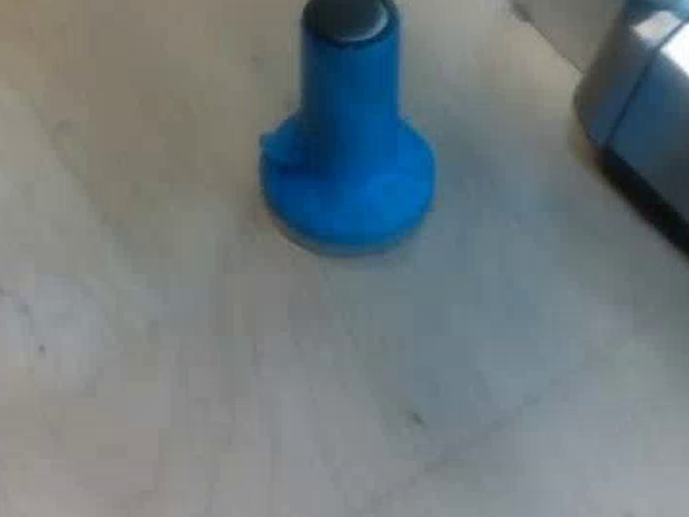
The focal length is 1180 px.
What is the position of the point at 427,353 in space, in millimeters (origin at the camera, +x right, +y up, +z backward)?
(23, -26, -321)

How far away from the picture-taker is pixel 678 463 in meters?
0.30

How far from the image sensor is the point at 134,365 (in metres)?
0.32

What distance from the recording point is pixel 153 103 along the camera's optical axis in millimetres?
372

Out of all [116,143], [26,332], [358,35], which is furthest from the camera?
[116,143]

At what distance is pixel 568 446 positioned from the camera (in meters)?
0.31

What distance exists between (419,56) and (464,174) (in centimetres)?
5.1

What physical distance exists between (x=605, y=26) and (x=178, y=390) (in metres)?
0.17

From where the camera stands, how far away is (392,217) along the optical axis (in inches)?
13.06

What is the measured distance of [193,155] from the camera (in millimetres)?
360

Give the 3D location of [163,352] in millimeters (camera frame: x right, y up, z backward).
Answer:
(-49, -25, -319)

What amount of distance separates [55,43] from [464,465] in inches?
7.63

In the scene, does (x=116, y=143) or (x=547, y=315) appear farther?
(x=116, y=143)

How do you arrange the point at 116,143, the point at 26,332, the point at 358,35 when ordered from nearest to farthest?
the point at 358,35
the point at 26,332
the point at 116,143

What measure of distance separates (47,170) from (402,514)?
0.15m

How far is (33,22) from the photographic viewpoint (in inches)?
15.41

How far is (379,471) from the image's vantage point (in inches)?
11.80

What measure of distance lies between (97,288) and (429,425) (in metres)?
0.10

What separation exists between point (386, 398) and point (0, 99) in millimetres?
158

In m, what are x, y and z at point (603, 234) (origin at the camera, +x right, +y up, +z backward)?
(0.076, 0.007, -0.346)

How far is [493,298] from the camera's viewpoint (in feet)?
1.09

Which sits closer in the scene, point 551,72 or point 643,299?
point 643,299

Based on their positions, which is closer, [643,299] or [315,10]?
[315,10]
